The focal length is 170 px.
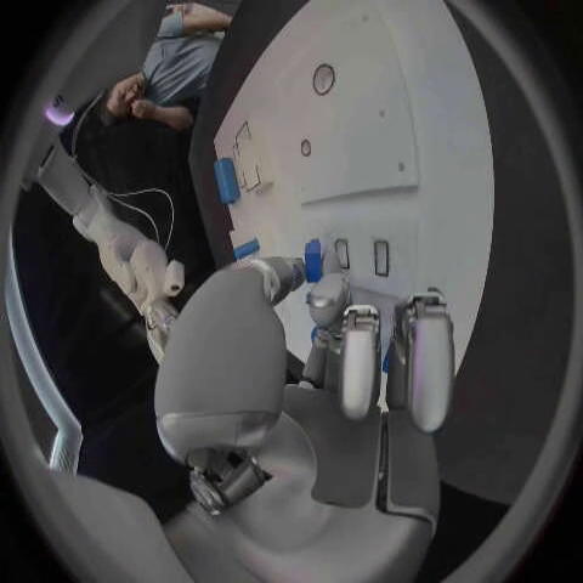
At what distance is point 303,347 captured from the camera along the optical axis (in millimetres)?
285

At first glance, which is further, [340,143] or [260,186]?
[260,186]

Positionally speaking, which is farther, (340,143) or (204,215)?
(204,215)

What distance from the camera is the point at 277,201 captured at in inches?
7.50

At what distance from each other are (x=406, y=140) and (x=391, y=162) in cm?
1.6

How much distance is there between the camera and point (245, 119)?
175mm

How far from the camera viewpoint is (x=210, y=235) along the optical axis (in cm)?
50.7

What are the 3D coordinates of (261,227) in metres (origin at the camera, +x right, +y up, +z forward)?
(-0.049, 0.077, 0.236)

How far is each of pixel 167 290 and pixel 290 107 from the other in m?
0.311

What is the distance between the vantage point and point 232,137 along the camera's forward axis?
21.4cm

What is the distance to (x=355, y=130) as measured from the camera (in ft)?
0.301

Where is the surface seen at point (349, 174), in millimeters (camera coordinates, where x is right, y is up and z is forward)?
(42, 72, 110)

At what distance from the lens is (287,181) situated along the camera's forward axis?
16.5cm

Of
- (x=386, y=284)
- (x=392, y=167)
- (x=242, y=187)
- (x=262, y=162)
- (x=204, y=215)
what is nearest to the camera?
(x=392, y=167)

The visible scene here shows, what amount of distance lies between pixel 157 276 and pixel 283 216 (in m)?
0.261

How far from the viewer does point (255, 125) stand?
16.2cm

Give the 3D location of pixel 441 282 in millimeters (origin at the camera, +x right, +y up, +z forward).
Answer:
(105, 5, 89)

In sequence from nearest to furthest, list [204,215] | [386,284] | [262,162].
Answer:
[386,284] < [262,162] < [204,215]

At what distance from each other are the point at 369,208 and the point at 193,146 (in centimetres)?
55.0

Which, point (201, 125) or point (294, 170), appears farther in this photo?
point (201, 125)

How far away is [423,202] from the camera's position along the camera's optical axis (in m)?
0.083

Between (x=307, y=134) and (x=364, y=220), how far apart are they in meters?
0.080
